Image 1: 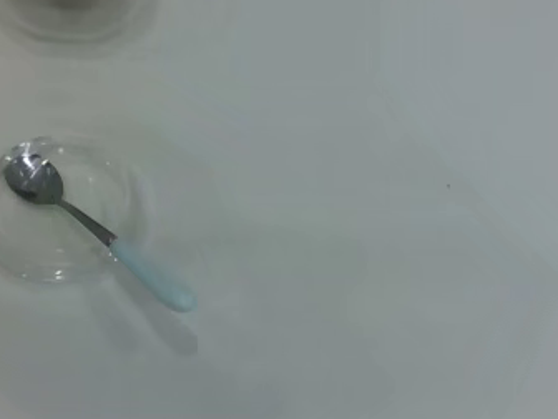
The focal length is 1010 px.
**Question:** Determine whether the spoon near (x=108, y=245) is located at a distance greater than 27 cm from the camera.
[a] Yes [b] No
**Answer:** [a]

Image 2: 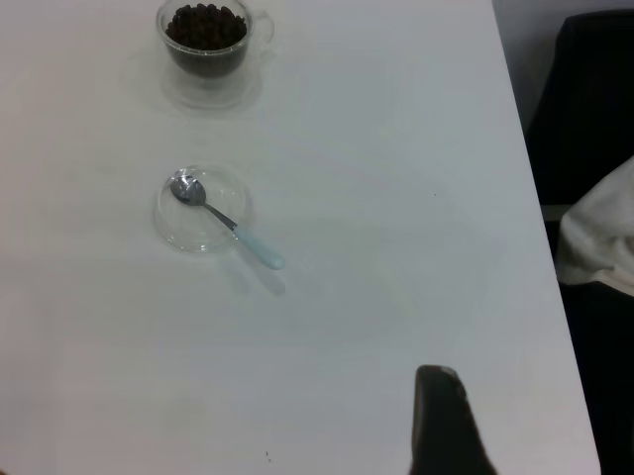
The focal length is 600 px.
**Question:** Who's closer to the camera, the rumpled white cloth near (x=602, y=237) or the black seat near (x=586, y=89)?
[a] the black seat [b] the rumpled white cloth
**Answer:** [b]

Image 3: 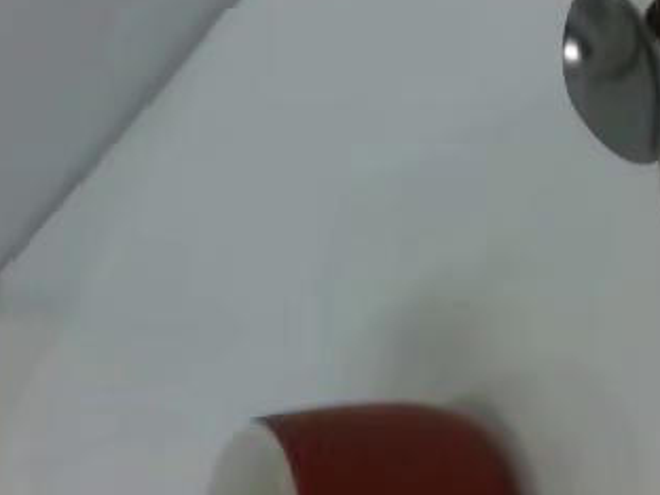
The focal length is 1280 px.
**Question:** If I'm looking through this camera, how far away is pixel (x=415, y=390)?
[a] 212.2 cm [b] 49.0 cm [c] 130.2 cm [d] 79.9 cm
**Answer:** [b]

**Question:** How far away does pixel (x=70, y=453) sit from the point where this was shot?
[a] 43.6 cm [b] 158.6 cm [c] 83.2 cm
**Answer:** [c]

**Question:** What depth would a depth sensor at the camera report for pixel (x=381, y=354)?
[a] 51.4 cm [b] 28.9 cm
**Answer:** [a]

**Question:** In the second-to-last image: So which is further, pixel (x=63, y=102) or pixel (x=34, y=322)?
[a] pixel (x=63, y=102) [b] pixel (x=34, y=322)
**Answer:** [a]

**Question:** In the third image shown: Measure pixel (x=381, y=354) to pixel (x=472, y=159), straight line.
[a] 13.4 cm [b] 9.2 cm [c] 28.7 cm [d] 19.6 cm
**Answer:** [b]

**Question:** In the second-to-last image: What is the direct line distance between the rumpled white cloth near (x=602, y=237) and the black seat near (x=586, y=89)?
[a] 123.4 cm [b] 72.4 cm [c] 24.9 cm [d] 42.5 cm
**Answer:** [c]

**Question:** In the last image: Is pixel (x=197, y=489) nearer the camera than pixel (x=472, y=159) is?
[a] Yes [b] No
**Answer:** [b]

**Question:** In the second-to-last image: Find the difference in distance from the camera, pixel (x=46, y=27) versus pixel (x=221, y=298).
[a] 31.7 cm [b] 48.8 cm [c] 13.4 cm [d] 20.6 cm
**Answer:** [c]

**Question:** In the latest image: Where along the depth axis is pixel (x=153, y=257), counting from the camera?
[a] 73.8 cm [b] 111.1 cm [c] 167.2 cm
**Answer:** [a]

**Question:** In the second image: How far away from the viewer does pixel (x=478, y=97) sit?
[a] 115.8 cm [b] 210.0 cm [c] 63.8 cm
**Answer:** [c]

